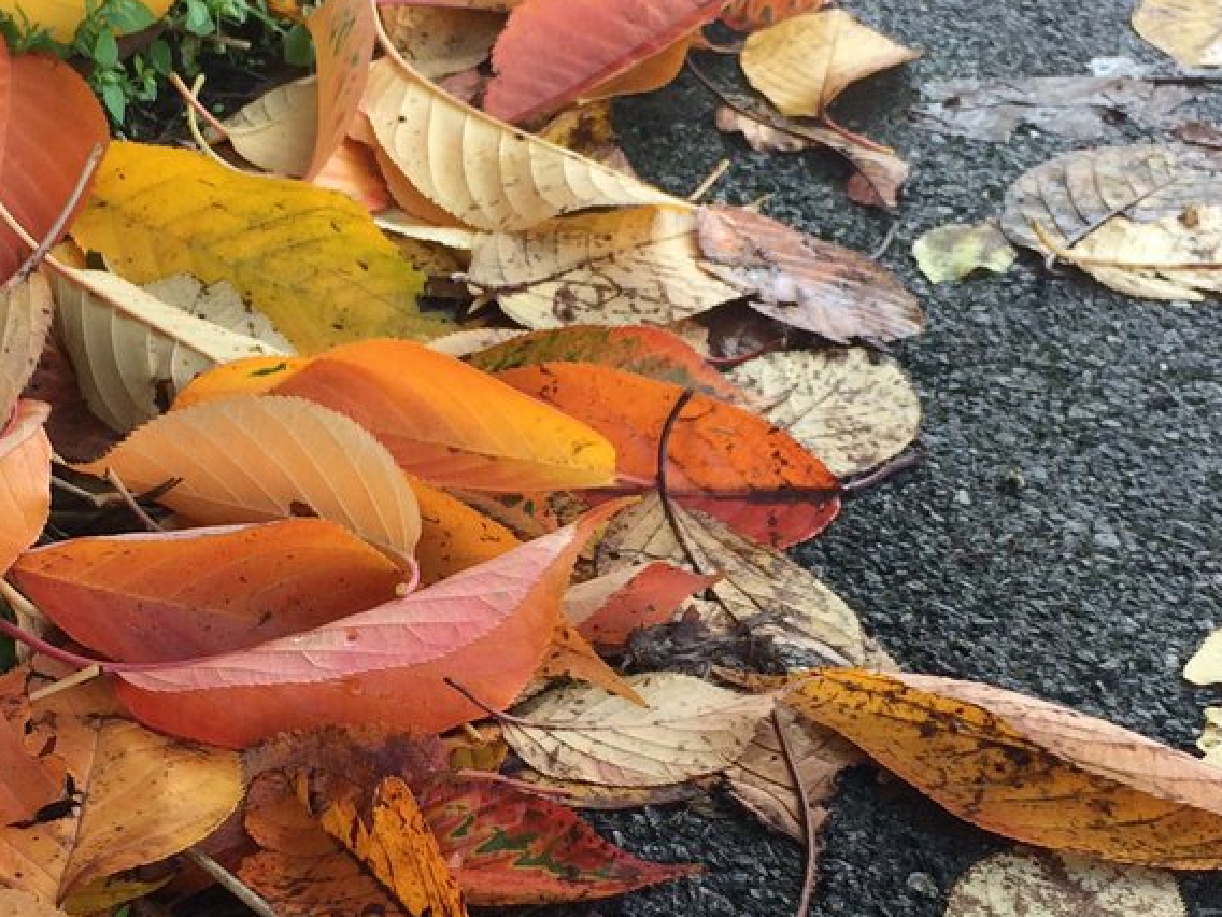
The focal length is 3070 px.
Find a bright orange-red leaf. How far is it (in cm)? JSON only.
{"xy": [375, 661], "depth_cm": 48.5}
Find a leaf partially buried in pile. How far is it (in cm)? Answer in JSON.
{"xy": [1072, 778], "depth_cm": 51.9}
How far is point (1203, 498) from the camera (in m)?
0.600
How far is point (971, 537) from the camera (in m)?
0.589
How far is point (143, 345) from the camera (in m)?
0.572
